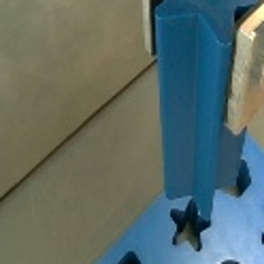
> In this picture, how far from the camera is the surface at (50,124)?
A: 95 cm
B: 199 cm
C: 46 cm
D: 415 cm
C
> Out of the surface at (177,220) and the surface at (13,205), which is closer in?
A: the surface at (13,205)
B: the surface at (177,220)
B
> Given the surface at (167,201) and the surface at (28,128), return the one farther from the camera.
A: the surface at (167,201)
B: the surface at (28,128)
B
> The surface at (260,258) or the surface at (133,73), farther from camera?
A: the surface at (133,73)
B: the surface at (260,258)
A
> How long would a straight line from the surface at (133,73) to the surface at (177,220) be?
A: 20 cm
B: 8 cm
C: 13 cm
A
